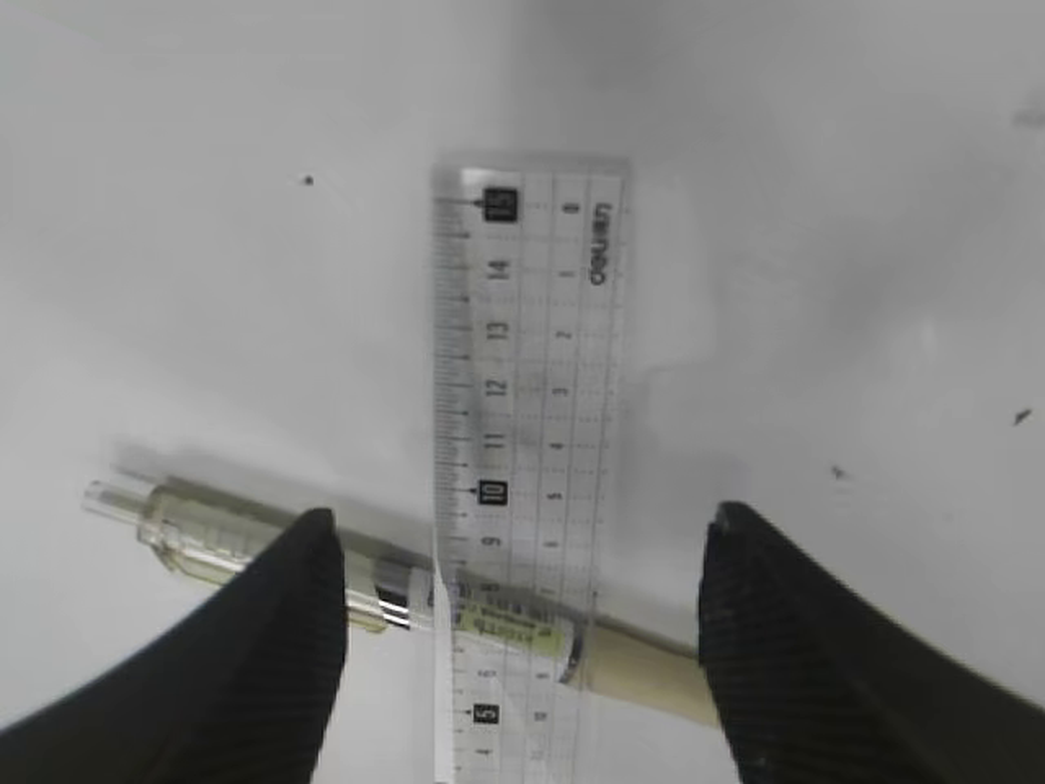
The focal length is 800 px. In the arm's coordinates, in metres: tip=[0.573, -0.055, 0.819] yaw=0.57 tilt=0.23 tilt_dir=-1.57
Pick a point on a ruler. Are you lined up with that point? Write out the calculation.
Ruler: pixel (531, 237)
Where the gripper would land: (532, 425)
Error right in the picture ≈ -0.001 m
Error up in the picture ≈ 0.035 m
Picture right, in the arm's axes = (cos(yaw), sin(yaw)) = (cos(0.57), sin(0.57)) = (0.842, 0.540)
Picture up, in the arm's axes = (-sin(yaw), cos(yaw)) = (-0.540, 0.842)
Move = error right × picture right + error up × picture up = -0.001 × (0.842, 0.540) + 0.035 × (-0.540, 0.842) = (-0.020, 0.029) m
Goal = tip + move = (0.573, -0.055) + (-0.020, 0.029) = (0.553, -0.026) m
Distance to move = √((-0.020)² + 0.029²) = 0.035 m
Lined up (within 0.02 m)? 0.035 ≥ 0.02, so no
